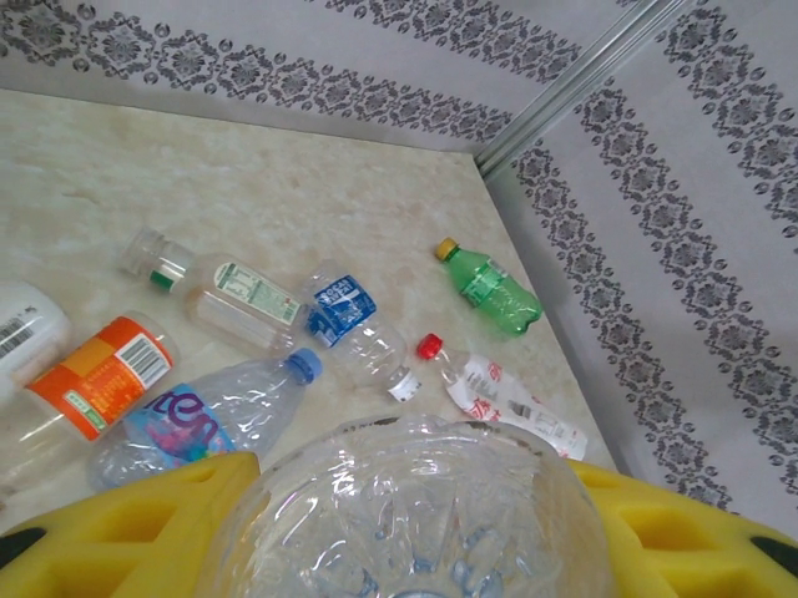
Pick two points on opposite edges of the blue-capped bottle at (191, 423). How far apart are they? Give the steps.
Real span ~ 15.9 cm
Opposite edges: (96, 444), (301, 399)
Span in pixels = sqrt((301 - 96)**2 + (444 - 399)**2) = 210 px
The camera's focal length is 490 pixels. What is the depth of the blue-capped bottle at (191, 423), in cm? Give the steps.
Depth = focal length * real span / span in pixels = 490 * 15.9 / 210 = 37.1 cm
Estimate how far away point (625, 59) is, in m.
0.672
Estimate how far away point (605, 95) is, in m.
0.699
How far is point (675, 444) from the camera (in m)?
0.671
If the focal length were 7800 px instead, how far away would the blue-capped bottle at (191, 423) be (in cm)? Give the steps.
Depth = focal length * real span / span in pixels = 7800 * 15.9 / 210 = 590.6 cm
